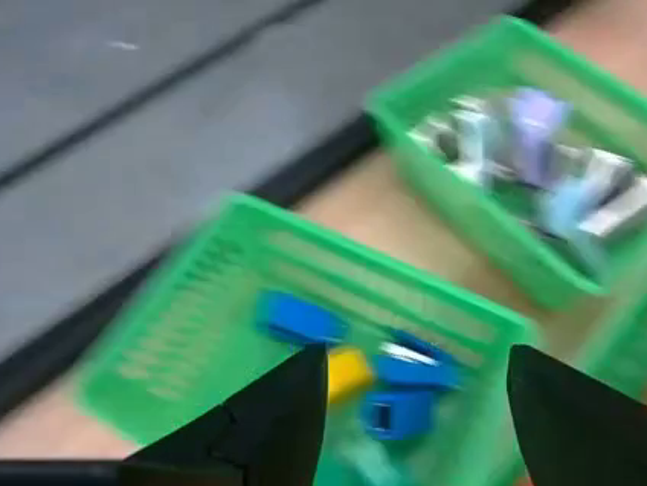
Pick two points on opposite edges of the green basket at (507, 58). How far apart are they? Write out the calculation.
True size ≈ 12.1 cm
Opposite edges: (465, 238), (609, 76)
Size in the image = √((609 - 465)² + (238 - 76)²) = 217 px
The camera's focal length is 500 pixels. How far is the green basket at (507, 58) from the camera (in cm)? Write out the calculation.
Depth = focal length · true size / size in the image = 500 · 12.1 / 217 = 27.9 cm
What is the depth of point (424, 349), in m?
0.24
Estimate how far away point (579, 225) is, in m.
0.24
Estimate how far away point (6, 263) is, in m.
1.14
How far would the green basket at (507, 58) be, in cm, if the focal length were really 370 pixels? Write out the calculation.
Depth = focal length · true size / size in the image = 370 · 12.1 / 217 = 20.6 cm
